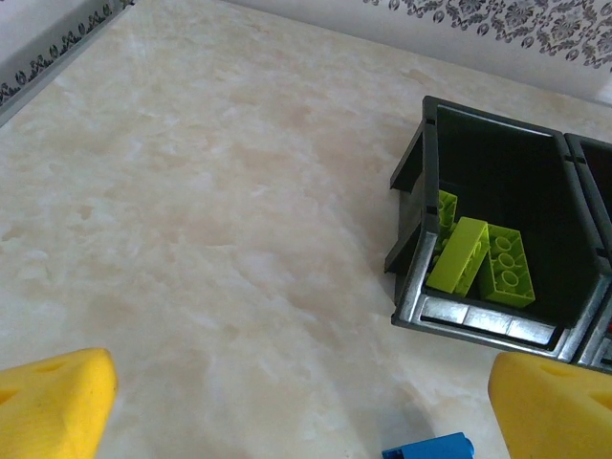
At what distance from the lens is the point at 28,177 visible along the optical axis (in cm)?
29.5

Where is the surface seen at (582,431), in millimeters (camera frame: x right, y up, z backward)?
(50, -35, -65)

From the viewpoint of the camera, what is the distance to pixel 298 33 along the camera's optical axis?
1.585 feet

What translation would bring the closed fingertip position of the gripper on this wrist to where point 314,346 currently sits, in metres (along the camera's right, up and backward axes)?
(0.009, -0.043, -0.160)

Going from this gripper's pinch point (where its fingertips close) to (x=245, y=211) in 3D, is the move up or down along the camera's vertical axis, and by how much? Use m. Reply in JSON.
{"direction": "up", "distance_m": 0.051}

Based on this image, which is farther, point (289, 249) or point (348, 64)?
point (348, 64)

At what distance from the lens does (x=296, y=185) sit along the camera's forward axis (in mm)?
334

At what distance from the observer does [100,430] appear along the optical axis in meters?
0.09

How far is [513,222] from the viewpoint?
33.0 cm

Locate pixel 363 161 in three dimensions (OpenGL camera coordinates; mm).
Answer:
(62, 69, -366)

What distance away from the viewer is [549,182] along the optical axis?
295 mm

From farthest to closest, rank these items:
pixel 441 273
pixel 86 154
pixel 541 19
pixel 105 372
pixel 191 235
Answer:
pixel 541 19 > pixel 86 154 > pixel 191 235 > pixel 441 273 > pixel 105 372

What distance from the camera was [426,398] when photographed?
0.807ft

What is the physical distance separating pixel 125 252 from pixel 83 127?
14.3 centimetres

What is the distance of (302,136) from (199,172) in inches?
4.33

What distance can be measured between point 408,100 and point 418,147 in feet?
0.55

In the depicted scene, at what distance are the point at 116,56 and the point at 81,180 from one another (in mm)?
176

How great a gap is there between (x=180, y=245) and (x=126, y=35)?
0.29 meters

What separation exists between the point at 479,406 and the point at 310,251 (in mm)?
158

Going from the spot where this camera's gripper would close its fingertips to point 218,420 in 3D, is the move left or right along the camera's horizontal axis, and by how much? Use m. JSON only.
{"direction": "left", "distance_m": 0.048}

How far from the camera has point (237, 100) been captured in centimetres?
38.8

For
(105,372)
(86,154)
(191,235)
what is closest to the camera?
(105,372)

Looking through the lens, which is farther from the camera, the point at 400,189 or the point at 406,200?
the point at 400,189

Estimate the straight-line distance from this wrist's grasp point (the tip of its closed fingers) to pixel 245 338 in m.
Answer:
0.16

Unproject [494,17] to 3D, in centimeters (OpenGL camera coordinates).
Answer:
(24.5, 27.0, -46.6)

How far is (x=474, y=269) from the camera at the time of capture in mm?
283

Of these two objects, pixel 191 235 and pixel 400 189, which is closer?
pixel 191 235
